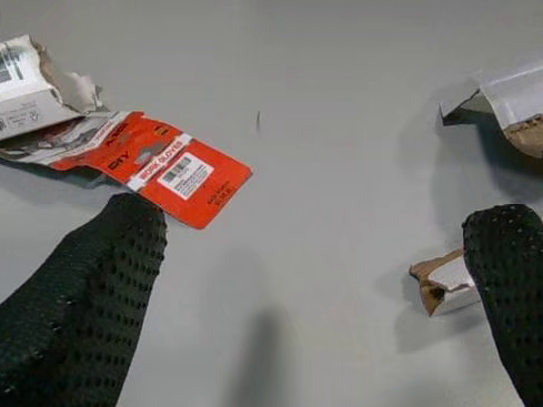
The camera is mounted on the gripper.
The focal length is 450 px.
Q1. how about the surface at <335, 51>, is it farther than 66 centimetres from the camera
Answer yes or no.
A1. No.

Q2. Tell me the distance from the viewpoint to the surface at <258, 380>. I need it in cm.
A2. 15.8 centimetres.

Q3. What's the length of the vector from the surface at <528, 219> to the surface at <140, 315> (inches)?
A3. 3.0 inches.

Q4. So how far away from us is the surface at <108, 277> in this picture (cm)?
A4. 7.2 centimetres.

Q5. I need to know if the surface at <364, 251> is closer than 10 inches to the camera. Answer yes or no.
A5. Yes.

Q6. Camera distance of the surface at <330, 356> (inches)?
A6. 6.5 inches.

